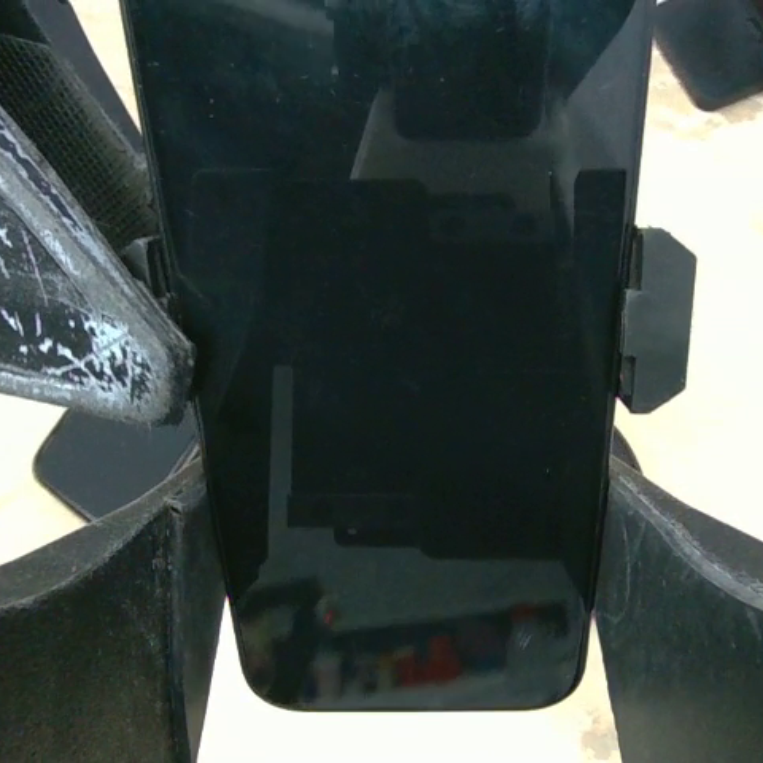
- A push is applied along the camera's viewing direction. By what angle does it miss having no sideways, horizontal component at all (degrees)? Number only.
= 21
